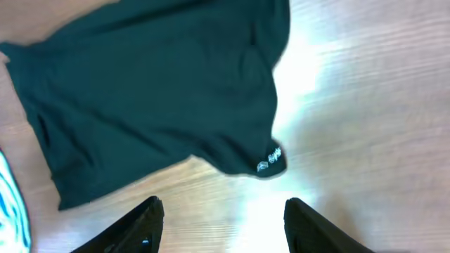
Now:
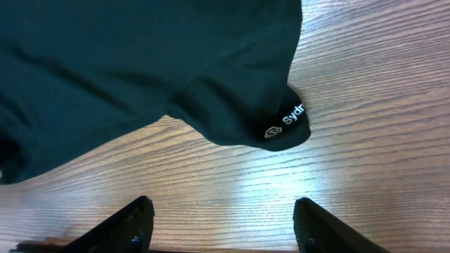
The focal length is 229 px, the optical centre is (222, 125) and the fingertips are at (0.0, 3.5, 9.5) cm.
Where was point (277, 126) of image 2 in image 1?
[264, 161]
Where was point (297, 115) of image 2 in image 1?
[277, 157]
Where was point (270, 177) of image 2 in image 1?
[262, 200]
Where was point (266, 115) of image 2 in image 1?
[258, 156]
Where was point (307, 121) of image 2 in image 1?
[285, 160]
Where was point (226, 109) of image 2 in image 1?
[232, 153]
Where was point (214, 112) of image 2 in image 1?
[224, 153]
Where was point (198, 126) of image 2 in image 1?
[214, 162]
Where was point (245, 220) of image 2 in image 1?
[245, 235]
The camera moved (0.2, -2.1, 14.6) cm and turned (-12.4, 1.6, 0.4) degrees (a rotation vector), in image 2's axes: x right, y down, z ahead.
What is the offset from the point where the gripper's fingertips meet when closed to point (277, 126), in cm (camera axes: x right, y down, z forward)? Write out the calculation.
In image 1: (264, 161)
Lens distortion: small
Corrected for the turn = (264, 161) rotated by (12.4, -1.6, -0.4) degrees = (257, 111)
Shift in x = 257 - 277 = -20 px
Pixels from centre = 257 - 222 = 35 px
Depth = (focal length * move right - pixels from centre * move ahead) / shift = (229 * 0.2 - 35 * 14.6) / (-20) = (45.8 - 511) / (-20) = -465.2 / (-20) = 23.3 cm
Right of the camera = (x - centre x) * depth / focal length = (277 - 222) * 23.3 / 229 = 5.6 cm
Down from the camera = (y - centre y) * depth / focal length = (126 - 125) * 23.3 / 229 = 0.1 cm
Offset = (right, down, depth) - fingertips = (5.6, 0.1, 23.3) - (0.0, 3.5, 9.5) = (5.6, -3.4, 13.8) cm
If I closed now, would that point be between the fingertips? no
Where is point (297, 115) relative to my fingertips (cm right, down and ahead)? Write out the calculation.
In image 1: (277, 157)
Lens distortion: small
Corrected for the turn = (277, 157) rotated by (12.4, -1.6, -0.4) degrees = (270, 107)
Shift in x = 270 - 297 = -27 px
Pixels from centre = 270 - 222 = 48 px
Depth = (focal length * move right - pixels from centre * move ahead) / shift = (229 * 0.2 - 48 * 14.6) / (-27) = (45.8 - 700.8) / (-27) = -655 / (-27) = 24.3 cm
Right of the camera = (x - centre x) * depth / focal length = (297 - 222) * 24.3 / 229 = 8.0 cm
Down from the camera = (y - centre y) * depth / focal length = (115 - 125) * 24.3 / 229 = -1.1 cm
Offset = (right, down, depth) - fingertips = (8.0, -1.1, 24.3) - (0.0, 3.5, 9.5) = (8.0, -4.6, 14.8) cm
If I closed now, would that point be between the fingertips? no
